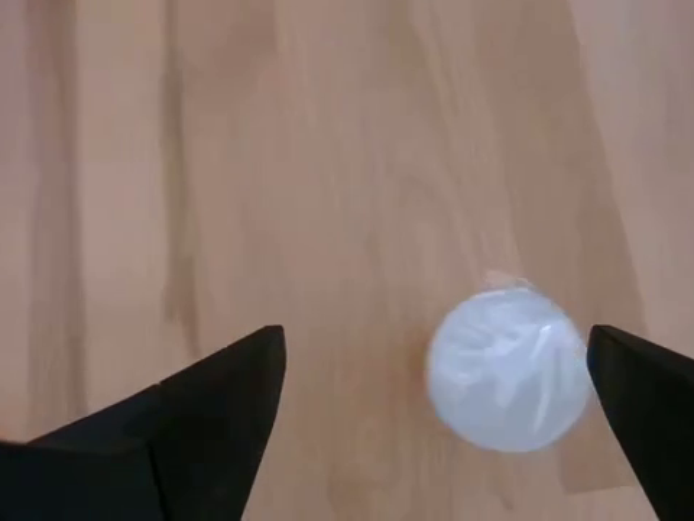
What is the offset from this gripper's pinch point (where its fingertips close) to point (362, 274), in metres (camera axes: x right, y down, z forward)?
(-0.014, -0.013, 0.092)

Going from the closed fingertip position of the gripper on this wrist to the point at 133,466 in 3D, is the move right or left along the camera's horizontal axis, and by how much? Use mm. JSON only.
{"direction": "left", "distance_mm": 46}

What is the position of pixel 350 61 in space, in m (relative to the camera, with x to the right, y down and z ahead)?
(0.002, -0.092, 0.219)

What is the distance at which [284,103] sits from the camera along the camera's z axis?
0.217m

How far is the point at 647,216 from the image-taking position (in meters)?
0.193

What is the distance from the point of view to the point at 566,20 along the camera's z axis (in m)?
0.213

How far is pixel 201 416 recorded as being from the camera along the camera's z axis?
71 mm

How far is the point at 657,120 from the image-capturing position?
0.200 meters

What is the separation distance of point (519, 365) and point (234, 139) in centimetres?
15.7

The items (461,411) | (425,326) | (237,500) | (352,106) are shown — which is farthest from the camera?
(352,106)

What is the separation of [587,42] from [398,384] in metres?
0.180

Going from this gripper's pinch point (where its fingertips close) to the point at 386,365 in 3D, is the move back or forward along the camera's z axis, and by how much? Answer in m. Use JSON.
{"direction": "forward", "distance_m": 0.085}

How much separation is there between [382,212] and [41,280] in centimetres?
14.9

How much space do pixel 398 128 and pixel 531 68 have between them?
6.9 cm

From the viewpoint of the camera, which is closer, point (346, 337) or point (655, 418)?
point (655, 418)

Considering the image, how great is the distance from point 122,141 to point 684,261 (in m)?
0.255

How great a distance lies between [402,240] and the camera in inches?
7.91

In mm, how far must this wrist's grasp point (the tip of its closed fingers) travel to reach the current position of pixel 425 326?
87

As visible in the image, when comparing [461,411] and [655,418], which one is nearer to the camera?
[655,418]

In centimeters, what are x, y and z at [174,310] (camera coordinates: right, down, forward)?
(-7.2, 2.1, 20.4)

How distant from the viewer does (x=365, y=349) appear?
194mm

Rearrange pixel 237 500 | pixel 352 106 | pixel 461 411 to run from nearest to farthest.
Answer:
pixel 237 500, pixel 461 411, pixel 352 106

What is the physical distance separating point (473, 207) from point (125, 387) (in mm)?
164

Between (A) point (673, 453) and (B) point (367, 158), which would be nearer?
(A) point (673, 453)

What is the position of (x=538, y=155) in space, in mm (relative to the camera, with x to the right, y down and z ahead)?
(86, -47, 202)

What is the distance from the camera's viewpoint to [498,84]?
0.210 metres

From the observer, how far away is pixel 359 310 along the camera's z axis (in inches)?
7.76
